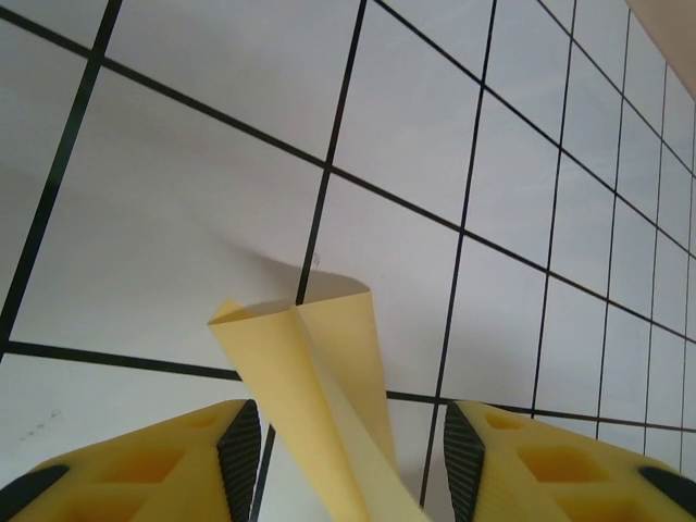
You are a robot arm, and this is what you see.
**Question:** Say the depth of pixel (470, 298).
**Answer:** about 26.1 centimeters

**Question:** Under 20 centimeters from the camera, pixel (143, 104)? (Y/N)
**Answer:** Y

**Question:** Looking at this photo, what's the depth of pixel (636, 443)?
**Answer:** about 39.5 centimeters

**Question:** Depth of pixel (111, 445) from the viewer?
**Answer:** about 7.1 centimeters

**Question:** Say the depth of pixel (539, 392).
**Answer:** about 30.3 centimeters

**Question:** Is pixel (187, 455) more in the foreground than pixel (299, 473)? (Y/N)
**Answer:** Y

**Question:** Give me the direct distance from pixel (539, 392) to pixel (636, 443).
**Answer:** about 17.8 centimeters

